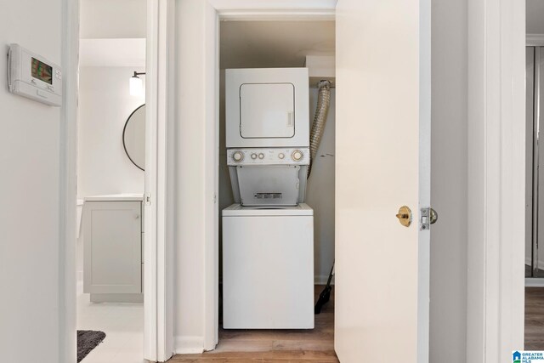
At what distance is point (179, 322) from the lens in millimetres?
1920

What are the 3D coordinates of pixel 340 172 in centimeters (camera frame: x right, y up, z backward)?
(37, 5, -178)

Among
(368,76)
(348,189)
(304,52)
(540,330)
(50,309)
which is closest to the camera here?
(50,309)

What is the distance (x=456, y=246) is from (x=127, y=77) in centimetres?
315

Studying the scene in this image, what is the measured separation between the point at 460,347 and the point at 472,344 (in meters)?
0.06

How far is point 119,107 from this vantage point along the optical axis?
10.5ft

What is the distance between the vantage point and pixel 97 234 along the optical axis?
2.69 m

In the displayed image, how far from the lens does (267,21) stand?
222 centimetres

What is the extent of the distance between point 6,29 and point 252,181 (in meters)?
1.95

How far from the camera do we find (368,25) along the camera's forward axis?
4.34 feet

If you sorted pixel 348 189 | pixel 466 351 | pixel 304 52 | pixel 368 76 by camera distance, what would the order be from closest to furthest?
pixel 466 351 → pixel 368 76 → pixel 348 189 → pixel 304 52

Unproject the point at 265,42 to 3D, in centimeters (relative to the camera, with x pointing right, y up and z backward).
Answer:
(-5, 112, -264)

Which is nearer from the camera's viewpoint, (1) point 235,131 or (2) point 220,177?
(1) point 235,131

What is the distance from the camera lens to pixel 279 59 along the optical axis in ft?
9.91

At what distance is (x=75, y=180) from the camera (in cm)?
93

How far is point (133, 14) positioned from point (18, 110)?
2151 millimetres

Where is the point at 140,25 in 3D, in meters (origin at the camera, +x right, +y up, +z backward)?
(-1.02, 1.21, -2.54)

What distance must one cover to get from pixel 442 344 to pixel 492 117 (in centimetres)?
81

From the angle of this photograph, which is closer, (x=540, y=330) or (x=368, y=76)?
(x=368, y=76)

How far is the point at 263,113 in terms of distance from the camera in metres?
2.40

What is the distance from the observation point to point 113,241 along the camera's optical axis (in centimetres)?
269

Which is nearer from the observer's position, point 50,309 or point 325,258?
point 50,309

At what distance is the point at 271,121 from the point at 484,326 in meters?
1.78
